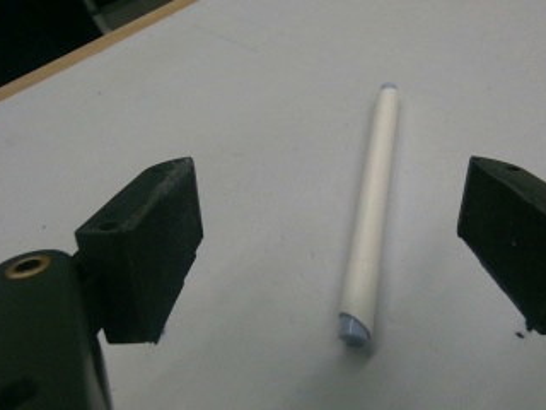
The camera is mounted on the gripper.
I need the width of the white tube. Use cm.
1.3
